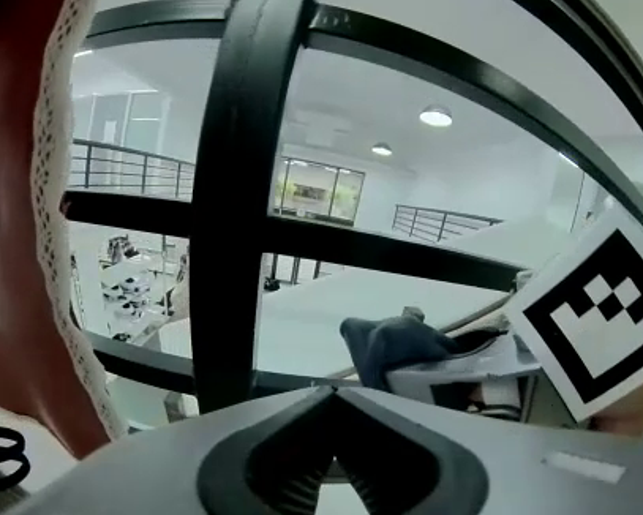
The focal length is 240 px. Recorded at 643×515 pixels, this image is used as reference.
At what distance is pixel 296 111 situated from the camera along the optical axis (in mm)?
5460

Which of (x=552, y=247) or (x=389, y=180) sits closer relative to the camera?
(x=552, y=247)

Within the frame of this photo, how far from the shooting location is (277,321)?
1856 millimetres

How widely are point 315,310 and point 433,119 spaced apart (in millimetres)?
3324

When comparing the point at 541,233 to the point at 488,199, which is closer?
the point at 541,233

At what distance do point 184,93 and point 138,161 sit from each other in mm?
1645

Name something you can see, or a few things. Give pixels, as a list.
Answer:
- upright post (239, 188)

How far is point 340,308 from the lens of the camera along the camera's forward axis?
1.848m

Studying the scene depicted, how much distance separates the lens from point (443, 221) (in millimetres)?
4797

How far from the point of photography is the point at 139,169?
3671 mm

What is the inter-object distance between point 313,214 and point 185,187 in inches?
158.21

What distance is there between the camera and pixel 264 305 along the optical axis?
182.8 centimetres

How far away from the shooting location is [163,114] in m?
3.882

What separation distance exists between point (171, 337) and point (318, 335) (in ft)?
4.250

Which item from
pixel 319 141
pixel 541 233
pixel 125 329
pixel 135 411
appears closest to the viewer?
pixel 541 233

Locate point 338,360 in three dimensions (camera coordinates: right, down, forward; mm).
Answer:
(146, 892, 1944)

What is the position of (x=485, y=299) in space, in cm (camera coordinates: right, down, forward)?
(147.4, 36.4, 186.5)

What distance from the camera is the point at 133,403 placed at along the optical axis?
2.711m
